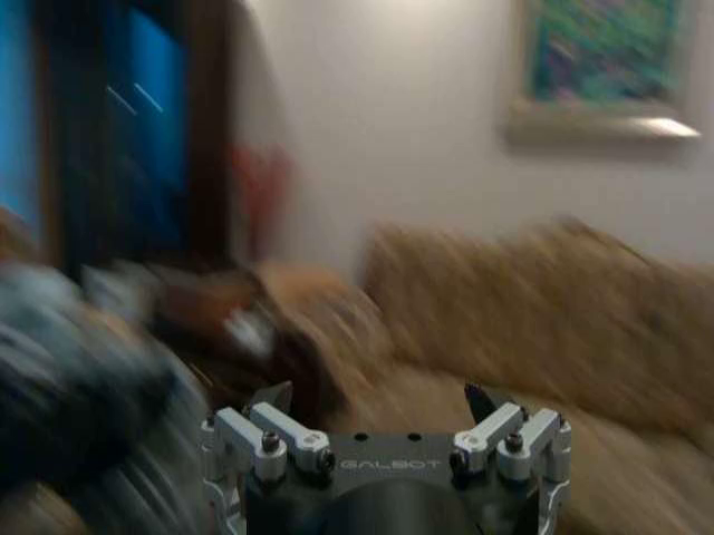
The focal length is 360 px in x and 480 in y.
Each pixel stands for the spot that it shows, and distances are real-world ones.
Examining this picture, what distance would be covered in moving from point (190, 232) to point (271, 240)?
0.51 metres

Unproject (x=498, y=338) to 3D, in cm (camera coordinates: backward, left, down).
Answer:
(-163.0, -62.0, 22.3)

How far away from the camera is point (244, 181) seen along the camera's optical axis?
2.25 m

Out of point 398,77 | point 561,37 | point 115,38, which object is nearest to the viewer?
point 561,37

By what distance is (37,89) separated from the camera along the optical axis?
279.8 centimetres

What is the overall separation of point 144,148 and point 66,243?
1098 millimetres

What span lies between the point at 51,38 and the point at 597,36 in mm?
3592

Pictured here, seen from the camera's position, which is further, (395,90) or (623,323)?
(395,90)

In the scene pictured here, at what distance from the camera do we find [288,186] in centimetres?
241.3

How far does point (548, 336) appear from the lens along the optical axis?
1.54 m

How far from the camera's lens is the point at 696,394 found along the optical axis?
1.32 metres

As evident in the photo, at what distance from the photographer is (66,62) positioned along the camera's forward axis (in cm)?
266.6

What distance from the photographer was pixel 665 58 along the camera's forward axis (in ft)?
5.15

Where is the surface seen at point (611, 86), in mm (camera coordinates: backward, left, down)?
(-1655, -1154, -638)

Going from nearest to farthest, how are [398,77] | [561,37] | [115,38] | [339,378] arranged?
1. [339,378]
2. [561,37]
3. [398,77]
4. [115,38]

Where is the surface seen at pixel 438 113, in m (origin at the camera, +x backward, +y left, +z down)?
(-1.985, -0.431, -0.652)

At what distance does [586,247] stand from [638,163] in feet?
1.40

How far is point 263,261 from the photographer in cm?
252.6

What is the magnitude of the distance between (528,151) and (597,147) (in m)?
0.30

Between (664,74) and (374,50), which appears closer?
(664,74)

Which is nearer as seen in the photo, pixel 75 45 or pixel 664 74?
pixel 664 74

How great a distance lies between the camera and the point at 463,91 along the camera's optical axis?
192.6cm

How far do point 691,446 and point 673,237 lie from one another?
0.69m
